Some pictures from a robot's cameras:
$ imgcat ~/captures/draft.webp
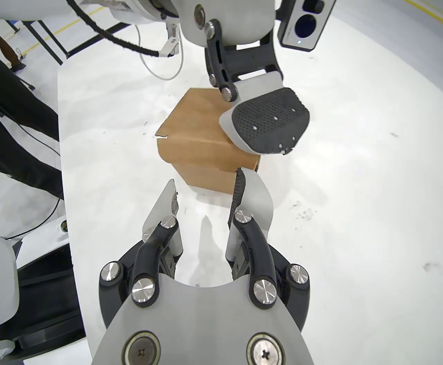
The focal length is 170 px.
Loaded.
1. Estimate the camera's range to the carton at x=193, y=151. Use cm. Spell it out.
thirteen centimetres
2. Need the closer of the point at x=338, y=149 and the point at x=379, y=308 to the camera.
the point at x=379, y=308
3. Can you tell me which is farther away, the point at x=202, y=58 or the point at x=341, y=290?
the point at x=202, y=58
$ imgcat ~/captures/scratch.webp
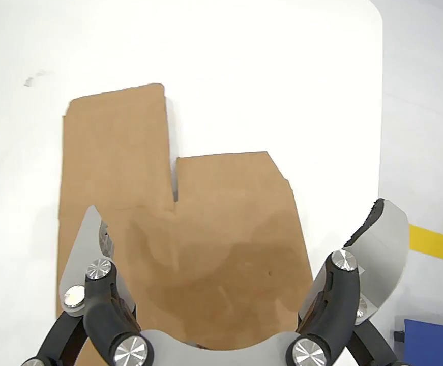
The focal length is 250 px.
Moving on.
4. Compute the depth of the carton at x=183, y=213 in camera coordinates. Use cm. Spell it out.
seventeen centimetres
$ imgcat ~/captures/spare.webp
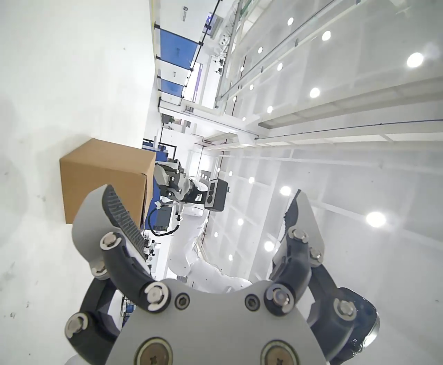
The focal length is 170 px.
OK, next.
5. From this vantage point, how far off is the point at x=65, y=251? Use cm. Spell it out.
nineteen centimetres
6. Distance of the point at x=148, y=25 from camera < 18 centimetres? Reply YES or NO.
NO
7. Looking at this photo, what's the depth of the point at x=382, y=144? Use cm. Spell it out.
four hundred eighty-nine centimetres
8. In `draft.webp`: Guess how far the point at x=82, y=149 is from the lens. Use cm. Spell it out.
twenty-eight centimetres
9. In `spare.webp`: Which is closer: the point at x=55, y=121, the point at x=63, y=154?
the point at x=55, y=121
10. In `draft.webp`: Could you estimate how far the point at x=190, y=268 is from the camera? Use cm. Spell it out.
nineteen centimetres
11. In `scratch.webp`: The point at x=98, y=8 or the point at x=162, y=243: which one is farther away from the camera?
the point at x=98, y=8
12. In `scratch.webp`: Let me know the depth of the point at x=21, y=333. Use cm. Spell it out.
fifteen centimetres
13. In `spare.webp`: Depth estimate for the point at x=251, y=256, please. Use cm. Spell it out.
eight hundred thirty-seven centimetres
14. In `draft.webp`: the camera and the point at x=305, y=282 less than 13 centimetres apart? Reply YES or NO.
YES
